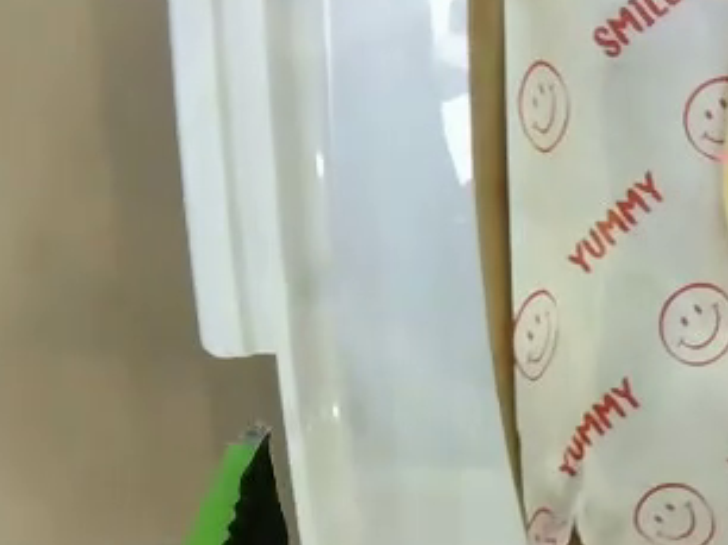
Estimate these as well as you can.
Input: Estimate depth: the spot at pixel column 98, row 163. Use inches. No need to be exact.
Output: Estimated at 8 inches.
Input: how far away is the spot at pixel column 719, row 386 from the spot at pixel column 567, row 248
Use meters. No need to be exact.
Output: Just about 0.05 meters.
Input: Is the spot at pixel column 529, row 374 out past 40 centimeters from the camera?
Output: no
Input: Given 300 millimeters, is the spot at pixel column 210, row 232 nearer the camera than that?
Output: yes
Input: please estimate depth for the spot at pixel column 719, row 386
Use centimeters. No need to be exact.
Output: Roughly 18 centimeters from the viewpoint.
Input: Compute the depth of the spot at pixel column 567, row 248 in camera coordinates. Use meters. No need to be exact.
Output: Its depth is about 0.17 meters.
